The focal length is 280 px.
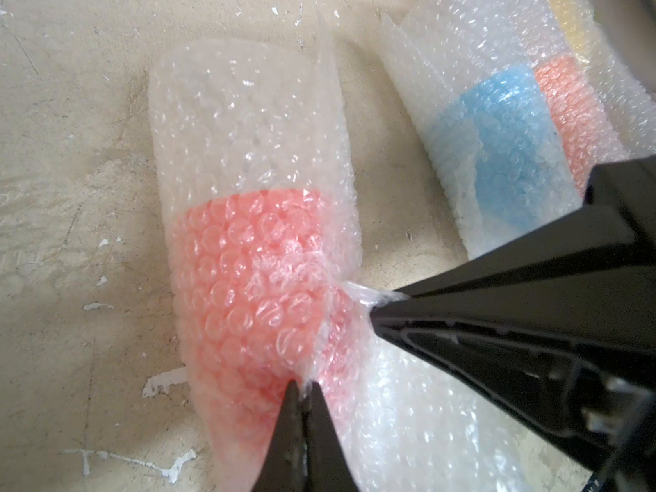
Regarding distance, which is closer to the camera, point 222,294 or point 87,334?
point 222,294

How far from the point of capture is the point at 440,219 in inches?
10.79

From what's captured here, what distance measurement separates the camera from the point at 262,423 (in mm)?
93

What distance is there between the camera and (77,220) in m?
0.139

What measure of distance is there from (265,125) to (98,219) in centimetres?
11.6

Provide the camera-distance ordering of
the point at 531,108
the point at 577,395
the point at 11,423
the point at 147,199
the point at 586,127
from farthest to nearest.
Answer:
1. the point at 586,127
2. the point at 531,108
3. the point at 147,199
4. the point at 11,423
5. the point at 577,395

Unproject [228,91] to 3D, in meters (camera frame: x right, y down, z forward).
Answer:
(-0.040, -0.057, 0.105)

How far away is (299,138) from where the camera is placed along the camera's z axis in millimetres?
110

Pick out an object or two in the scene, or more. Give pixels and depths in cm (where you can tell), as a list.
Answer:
- red wine glass [247,273]
- bubble wrap [251,127]: 10.4 cm

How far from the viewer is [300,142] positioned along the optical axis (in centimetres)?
11.0

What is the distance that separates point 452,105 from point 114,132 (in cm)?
24.2

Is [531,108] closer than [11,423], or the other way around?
[11,423]

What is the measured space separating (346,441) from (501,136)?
22.0 cm

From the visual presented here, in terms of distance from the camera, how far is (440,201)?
0.280m

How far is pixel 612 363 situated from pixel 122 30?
0.284 metres

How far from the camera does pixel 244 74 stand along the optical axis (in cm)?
10.8

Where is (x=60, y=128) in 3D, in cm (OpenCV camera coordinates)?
(-15.5, -6.4, 14.5)

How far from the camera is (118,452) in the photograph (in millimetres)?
126
